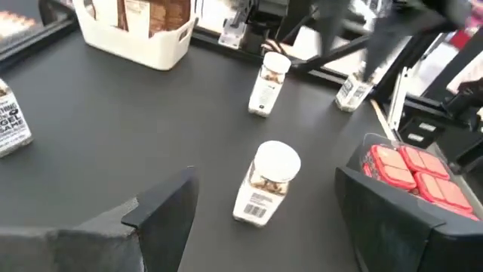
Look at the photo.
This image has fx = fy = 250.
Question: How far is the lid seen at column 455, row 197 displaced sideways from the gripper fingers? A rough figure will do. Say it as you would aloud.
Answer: right twenty-six centimetres

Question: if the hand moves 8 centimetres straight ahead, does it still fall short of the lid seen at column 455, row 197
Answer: yes

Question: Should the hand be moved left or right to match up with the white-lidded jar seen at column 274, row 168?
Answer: right

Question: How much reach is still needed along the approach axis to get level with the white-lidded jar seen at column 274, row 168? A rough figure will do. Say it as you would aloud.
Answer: twelve centimetres

